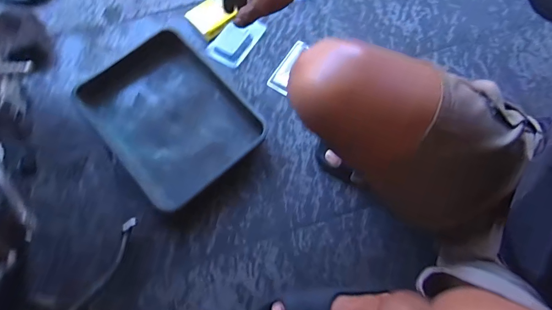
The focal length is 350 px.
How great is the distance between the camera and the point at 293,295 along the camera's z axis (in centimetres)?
63.6

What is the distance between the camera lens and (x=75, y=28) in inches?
32.19

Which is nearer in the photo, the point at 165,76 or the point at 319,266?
the point at 319,266

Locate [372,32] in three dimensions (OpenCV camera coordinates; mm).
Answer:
(230, -291, 839)

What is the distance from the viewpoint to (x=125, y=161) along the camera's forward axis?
717 millimetres

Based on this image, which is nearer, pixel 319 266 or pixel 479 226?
pixel 479 226

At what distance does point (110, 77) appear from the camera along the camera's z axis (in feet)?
2.64

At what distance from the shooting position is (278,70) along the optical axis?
2.631 ft

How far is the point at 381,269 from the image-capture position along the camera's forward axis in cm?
66.9

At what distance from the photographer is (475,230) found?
459mm

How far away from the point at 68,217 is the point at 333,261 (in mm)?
530

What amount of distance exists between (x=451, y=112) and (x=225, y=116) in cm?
49.2

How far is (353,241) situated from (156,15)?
67.8 cm

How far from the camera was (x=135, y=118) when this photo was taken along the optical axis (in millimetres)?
751

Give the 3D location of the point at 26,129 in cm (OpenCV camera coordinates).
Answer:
(-34.4, -3.5, 49.0)

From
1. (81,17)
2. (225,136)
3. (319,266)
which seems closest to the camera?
(319,266)

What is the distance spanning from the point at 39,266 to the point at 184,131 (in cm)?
37.1

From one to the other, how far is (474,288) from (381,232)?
0.38 m

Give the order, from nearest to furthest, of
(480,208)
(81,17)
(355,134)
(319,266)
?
(355,134), (480,208), (319,266), (81,17)

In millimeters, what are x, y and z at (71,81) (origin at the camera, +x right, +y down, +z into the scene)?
(-459, -165, 795)

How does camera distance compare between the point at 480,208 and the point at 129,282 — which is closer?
the point at 480,208

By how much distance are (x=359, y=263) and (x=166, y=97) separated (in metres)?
0.52

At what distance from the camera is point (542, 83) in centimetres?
79.1
